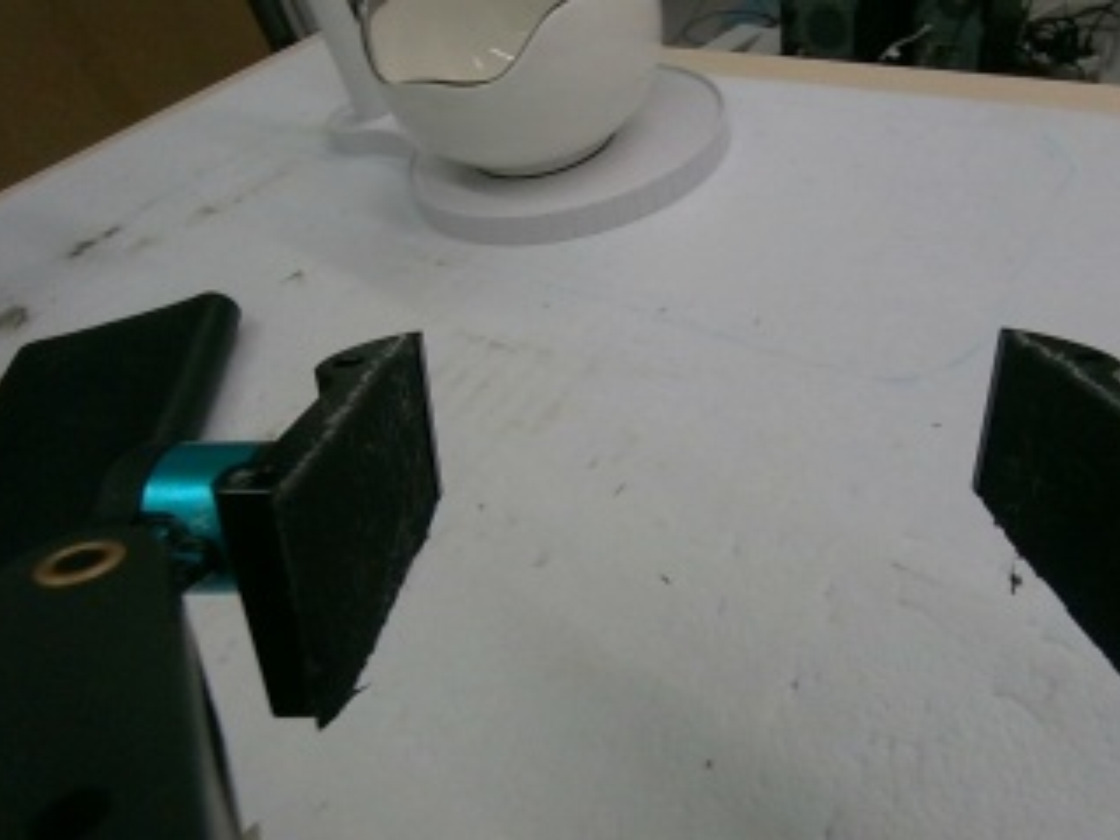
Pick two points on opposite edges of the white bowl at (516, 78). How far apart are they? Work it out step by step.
Physical span ≈ 11.5 cm
Opposite edges: (383, 87), (649, 87)
Span in pixels = 649 − 383 = 266 px
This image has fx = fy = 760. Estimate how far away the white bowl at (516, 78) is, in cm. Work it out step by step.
Depth = focal length × physical span / span in pixels = 760 × 11.5 / 266 = 32.9 cm
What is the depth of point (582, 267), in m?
0.320
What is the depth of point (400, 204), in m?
0.392
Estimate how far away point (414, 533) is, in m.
0.101
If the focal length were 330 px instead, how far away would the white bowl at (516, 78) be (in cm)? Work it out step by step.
Depth = focal length × physical span / span in pixels = 330 × 11.5 / 266 = 14.3 cm
